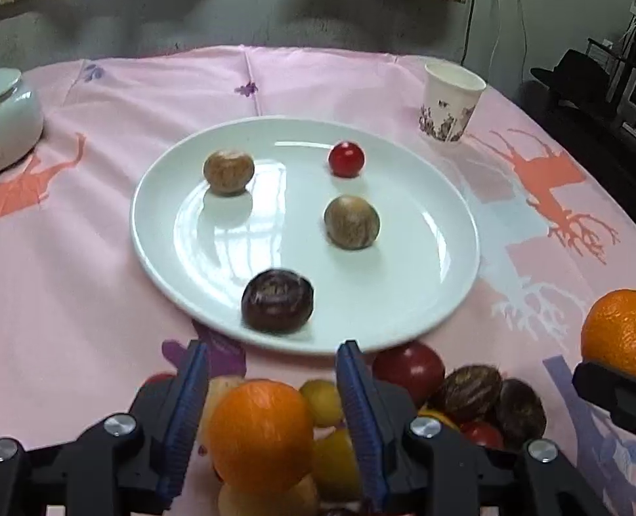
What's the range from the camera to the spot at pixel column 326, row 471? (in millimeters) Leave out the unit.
166
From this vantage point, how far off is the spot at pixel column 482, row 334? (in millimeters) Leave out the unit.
265
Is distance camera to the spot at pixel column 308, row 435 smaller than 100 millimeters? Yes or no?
no
